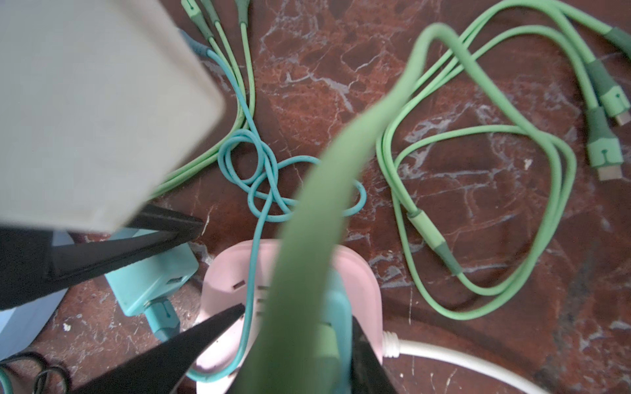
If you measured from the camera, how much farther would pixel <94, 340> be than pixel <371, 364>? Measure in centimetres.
9.4
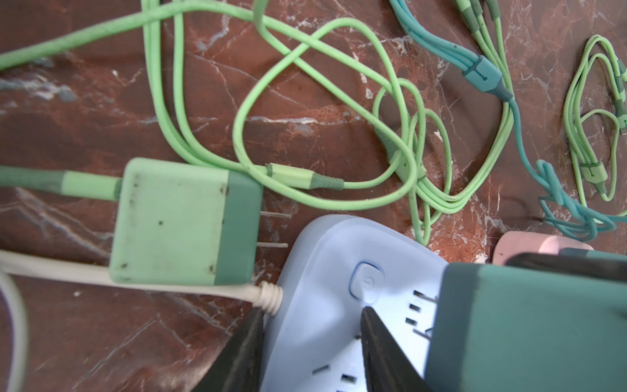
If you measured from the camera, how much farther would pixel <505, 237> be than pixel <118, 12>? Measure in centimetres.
8.1
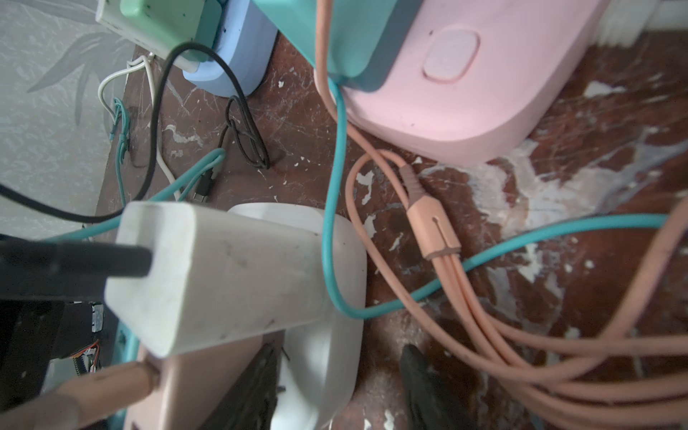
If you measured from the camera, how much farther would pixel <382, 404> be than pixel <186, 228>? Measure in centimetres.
5.7
